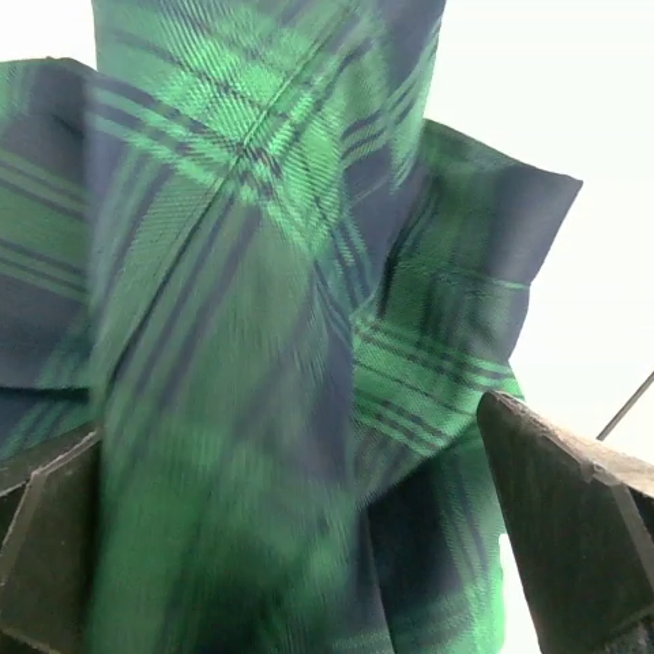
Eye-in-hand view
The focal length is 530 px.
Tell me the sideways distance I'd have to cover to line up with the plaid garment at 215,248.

From here, 2.0 centimetres to the left.

